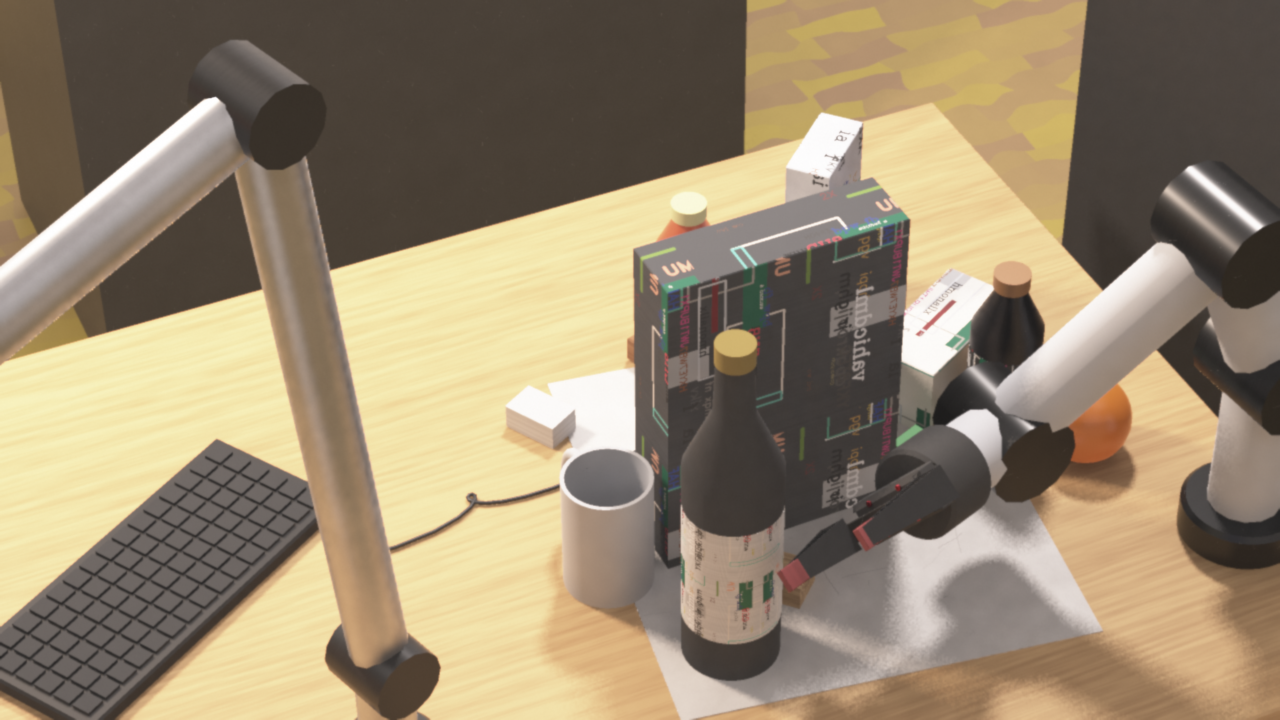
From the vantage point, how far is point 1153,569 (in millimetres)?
2362

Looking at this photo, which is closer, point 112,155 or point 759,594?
point 759,594

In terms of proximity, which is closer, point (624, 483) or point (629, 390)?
point (624, 483)

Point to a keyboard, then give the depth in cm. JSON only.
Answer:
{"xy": [154, 585], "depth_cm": 233.3}

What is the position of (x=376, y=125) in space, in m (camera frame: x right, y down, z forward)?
(-0.329, -0.293, 3.768)

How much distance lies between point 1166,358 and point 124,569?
1083 millimetres

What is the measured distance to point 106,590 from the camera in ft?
7.650

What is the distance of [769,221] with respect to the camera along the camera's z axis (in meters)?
2.246

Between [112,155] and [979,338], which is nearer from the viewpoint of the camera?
[979,338]

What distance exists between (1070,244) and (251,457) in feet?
3.184

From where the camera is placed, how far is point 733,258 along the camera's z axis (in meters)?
2.213

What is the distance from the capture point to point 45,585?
7.736 ft

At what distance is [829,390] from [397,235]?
1644mm

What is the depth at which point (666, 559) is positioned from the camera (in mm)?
2361

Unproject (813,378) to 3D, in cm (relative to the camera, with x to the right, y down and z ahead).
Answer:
(13.3, 1.4, 230.5)

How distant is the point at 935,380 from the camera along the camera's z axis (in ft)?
8.018

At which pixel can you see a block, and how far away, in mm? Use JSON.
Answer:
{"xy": [540, 417], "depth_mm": 2469}

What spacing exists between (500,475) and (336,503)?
0.473 metres

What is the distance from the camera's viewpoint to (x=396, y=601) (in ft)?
6.816
